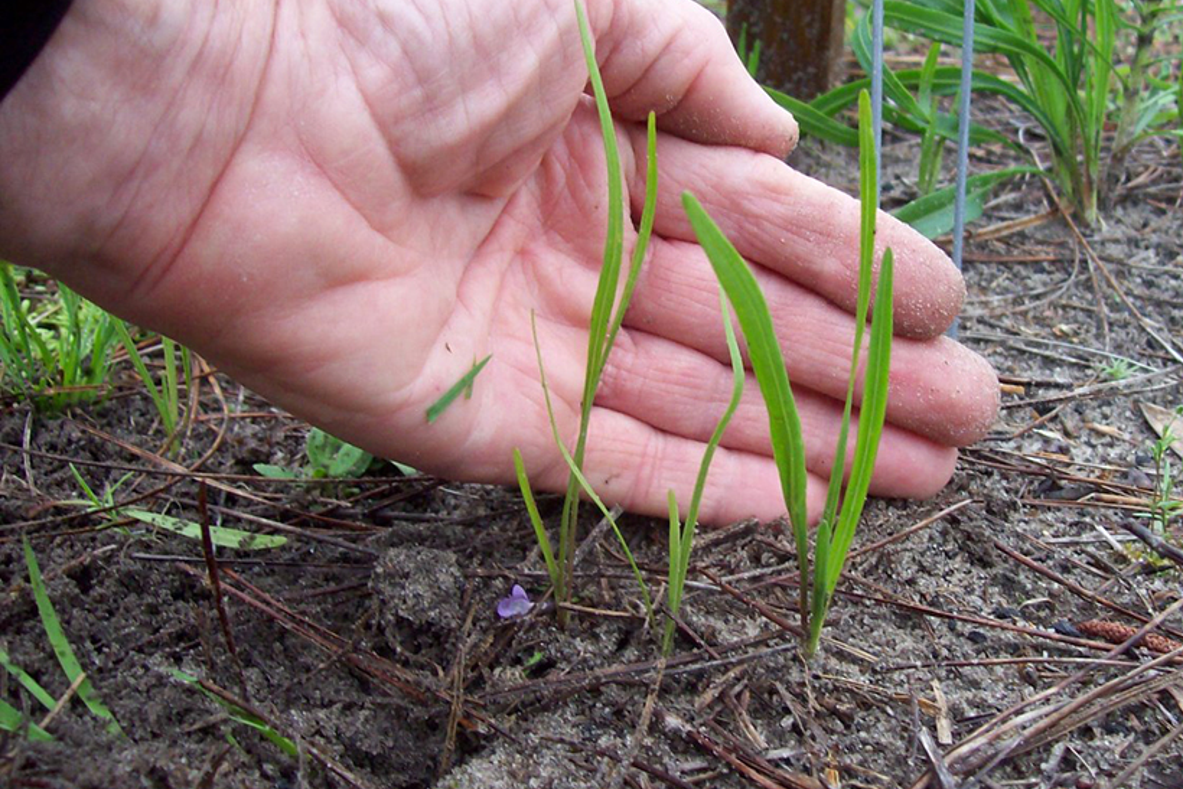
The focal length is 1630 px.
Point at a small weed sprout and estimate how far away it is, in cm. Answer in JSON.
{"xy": [597, 339], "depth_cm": 35.6}
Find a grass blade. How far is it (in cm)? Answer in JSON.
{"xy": [762, 371], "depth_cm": 33.2}
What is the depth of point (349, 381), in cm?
38.0
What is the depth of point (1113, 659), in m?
0.361
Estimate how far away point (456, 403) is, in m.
0.392
